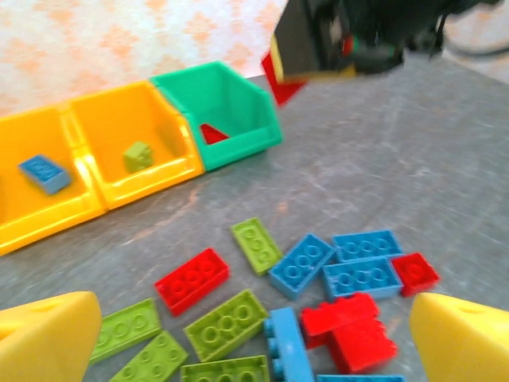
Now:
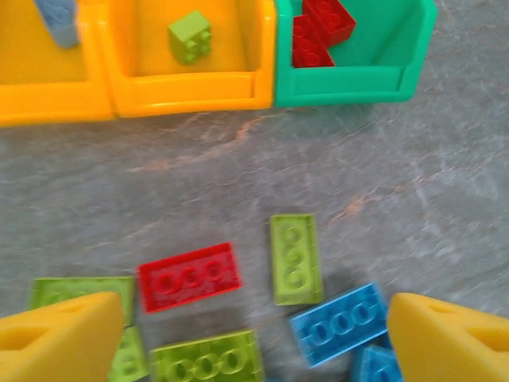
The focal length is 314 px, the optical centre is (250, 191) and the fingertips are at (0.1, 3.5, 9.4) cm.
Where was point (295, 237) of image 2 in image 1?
[251, 233]
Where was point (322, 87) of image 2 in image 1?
[228, 150]
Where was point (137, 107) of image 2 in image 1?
[119, 198]
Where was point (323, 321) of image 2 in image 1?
[291, 264]
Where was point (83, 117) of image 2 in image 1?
[84, 217]
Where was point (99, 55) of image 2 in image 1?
[89, 172]
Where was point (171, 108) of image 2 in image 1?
[141, 192]
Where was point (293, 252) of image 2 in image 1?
[254, 242]
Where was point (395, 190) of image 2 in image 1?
[302, 190]
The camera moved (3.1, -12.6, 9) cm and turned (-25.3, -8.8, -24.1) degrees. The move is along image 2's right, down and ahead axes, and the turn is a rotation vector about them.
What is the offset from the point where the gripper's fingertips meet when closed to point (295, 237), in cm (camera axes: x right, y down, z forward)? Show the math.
Same point in image 1: (251, 233)
Lens distortion: small
Without the rotation = (251, 233) rotated by (25.3, 8.8, 24.1) degrees = (312, 102)
Parallax in y = 102 - 237 = -135 px
Pixels from centre = 102 - 191 = -89 px
Depth = (focal length * move down - pixels from centre * move ahead) / parallax = (314 * (-12.6) - (-89) * 9) / (-135) = (-3956.4 - (-801)) / (-135) = -3155.4 / (-135) = 23.4 cm
Right of the camera = (x - centre x) * depth / focal length = (295 - 250) * 23.4 / 314 = 3.4 cm
Down from the camera = (y - centre y) * depth / focal length = (237 - 191) * 23.4 / 314 = 3.4 cm
Offset = (right, down, depth) - fingertips = (3.4, 3.4, 23.4) - (0.1, 3.5, 9.4) = (3.3, -0.1, 14.0) cm
Would closing now pinch that exact spot? no
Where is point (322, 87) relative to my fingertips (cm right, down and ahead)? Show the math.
Same point in image 1: (228, 150)
Lens distortion: small
Without the rotation = (228, 150) rotated by (25.3, 8.8, 24.1) degrees = (331, -3)
Parallax in y = -3 - 87 = -90 px
Pixels from centre = -3 - 191 = -194 px
Depth = (focal length * move down - pixels from centre * move ahead) / parallax = (314 * (-12.6) - (-194) * 9) / (-90) = (-3956.4 - (-1746)) / (-90) = -2210.4 / (-90) = 24.6 cm
Right of the camera = (x - centre x) * depth / focal length = (322 - 250) * 24.6 / 314 = 5.6 cm
Down from the camera = (y - centre y) * depth / focal length = (87 - 191) * 24.6 / 314 = -8.1 cm
Offset = (right, down, depth) - fingertips = (5.6, -8.1, 24.6) - (0.1, 3.5, 9.4) = (5.5, -11.6, 15.2) cm
Would closing now pinch that exact spot? no
